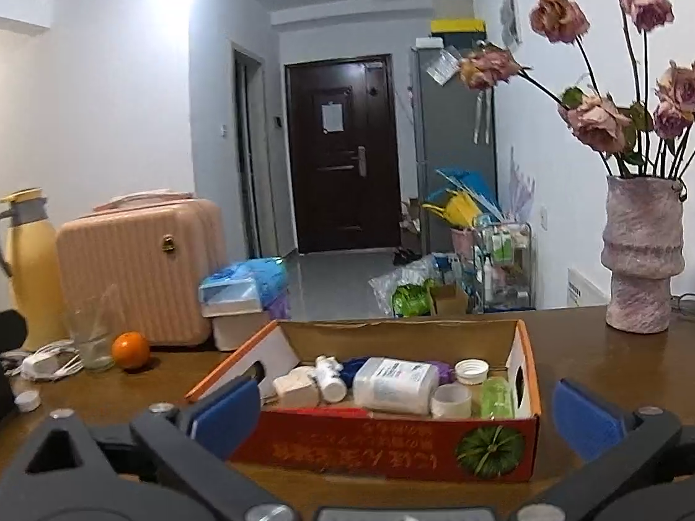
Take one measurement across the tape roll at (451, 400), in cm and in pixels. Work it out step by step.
Actual size ≈ 4.3 cm
Edges: (431, 400), (472, 400)
Size in the image = 472 - 431 = 41 px
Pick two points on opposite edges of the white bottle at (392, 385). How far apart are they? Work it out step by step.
Actual size ≈ 8.7 cm
Edges: (353, 381), (434, 391)
Size in the image = sqrt((434 - 353)^2 + (391 - 381)^2) = 82 px
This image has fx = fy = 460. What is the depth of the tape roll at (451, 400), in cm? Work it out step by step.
Distance from the camera = focal length * actual size / size in the image = 460 * 4.3 / 41 = 48.2 cm
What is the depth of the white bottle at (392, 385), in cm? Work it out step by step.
Distance from the camera = focal length * actual size / size in the image = 460 * 8.7 / 82 = 48.8 cm
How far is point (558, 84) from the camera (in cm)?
156.7
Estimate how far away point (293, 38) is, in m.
4.455
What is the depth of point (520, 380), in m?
0.462
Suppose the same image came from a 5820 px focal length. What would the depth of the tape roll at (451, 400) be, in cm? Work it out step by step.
Distance from the camera = focal length * actual size / size in the image = 5820 * 4.3 / 41 = 610.4 cm
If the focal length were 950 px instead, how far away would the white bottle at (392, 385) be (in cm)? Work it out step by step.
Distance from the camera = focal length * actual size / size in the image = 950 * 8.7 / 82 = 100.8 cm
